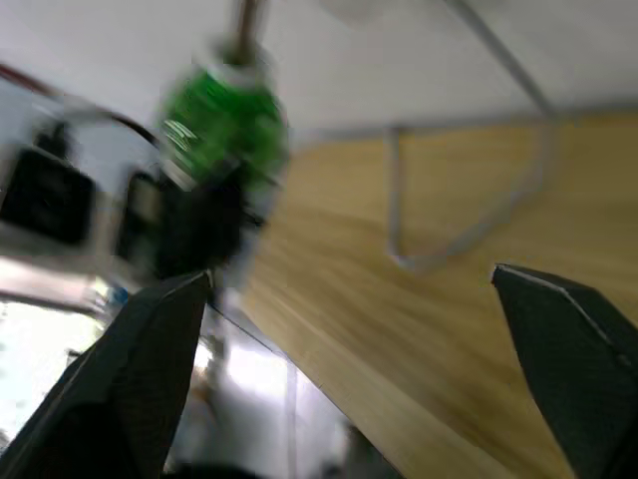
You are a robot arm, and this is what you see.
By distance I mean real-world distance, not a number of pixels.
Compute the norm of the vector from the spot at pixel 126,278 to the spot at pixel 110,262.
1.2 cm
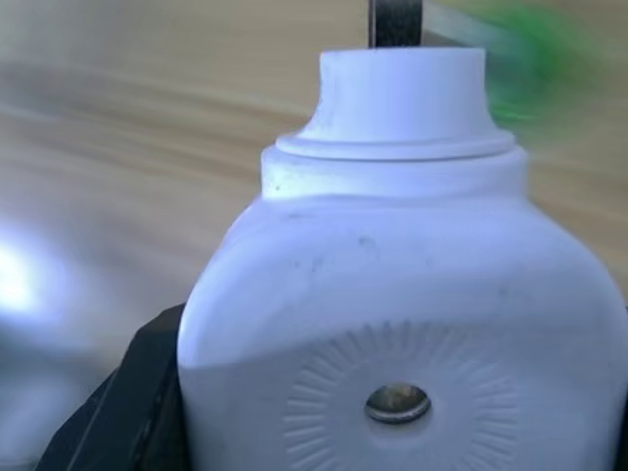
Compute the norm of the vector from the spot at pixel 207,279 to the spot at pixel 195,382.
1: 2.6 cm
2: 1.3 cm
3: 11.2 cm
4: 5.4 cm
2: 1.3 cm
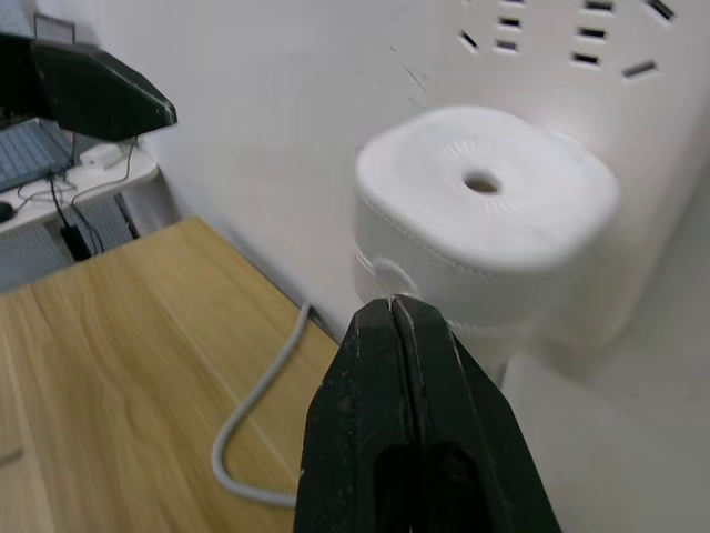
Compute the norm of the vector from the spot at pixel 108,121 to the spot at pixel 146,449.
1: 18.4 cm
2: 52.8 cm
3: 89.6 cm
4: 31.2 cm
4: 31.2 cm
